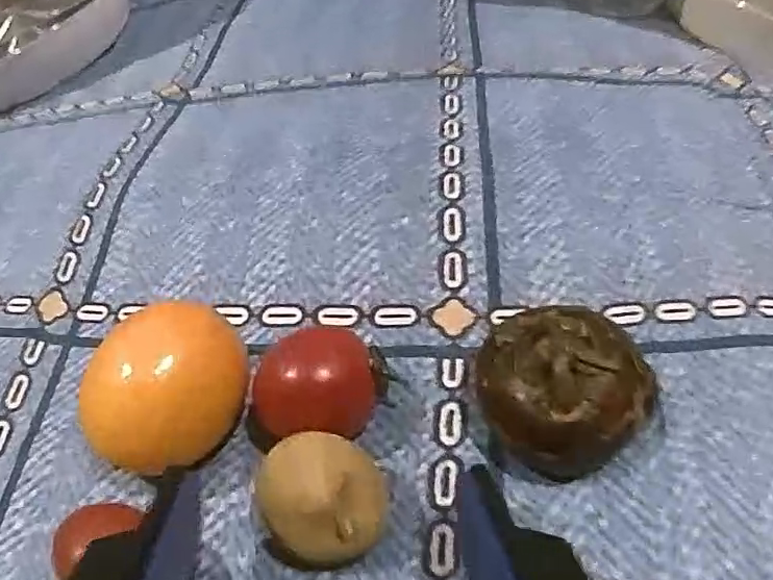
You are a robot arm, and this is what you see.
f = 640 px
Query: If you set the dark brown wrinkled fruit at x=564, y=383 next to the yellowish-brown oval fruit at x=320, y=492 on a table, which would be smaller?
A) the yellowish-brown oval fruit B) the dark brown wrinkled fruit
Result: A)
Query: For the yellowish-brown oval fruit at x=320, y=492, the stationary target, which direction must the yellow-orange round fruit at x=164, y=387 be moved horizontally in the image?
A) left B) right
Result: B)
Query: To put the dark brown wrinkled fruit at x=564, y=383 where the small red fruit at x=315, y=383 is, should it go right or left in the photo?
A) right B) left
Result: B)
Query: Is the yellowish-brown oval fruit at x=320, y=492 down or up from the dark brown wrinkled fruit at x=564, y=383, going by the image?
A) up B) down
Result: B)
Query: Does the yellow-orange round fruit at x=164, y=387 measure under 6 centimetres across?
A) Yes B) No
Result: A)
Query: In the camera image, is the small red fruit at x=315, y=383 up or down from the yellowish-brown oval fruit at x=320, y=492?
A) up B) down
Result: A)
